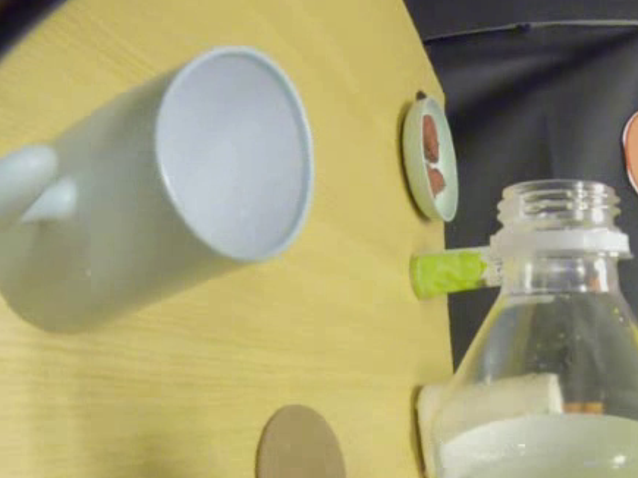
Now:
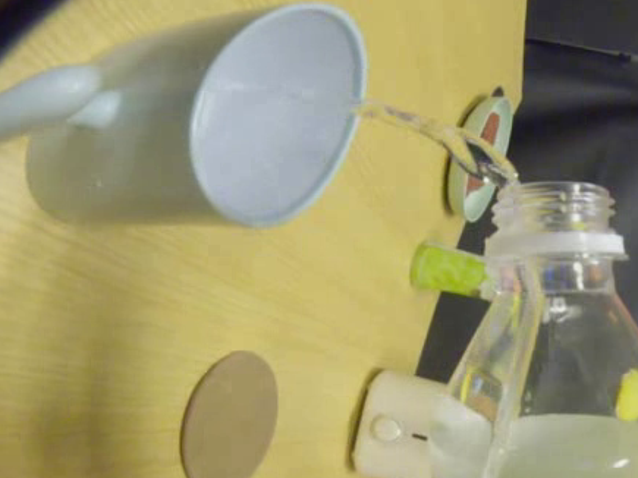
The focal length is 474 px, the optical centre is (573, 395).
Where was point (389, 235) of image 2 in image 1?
[376, 255]
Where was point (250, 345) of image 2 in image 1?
[291, 398]
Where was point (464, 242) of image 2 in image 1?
[450, 241]
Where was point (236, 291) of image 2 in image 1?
[258, 349]
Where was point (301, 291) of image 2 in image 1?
[318, 331]
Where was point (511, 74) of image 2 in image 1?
[424, 75]
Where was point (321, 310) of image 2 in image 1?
[345, 343]
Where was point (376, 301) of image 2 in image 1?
[391, 320]
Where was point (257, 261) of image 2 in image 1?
[265, 316]
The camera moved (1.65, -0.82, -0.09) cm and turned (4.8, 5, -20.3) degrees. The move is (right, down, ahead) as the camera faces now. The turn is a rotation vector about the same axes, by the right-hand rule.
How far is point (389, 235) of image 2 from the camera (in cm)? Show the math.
Same point in image 1: (376, 255)
Lens distortion: too large to triangulate
Estimated depth ≈ 50.7 cm
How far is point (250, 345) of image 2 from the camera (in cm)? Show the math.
Same point in image 1: (291, 398)
Lens distortion: too large to triangulate
Estimated depth ≈ 29.4 cm
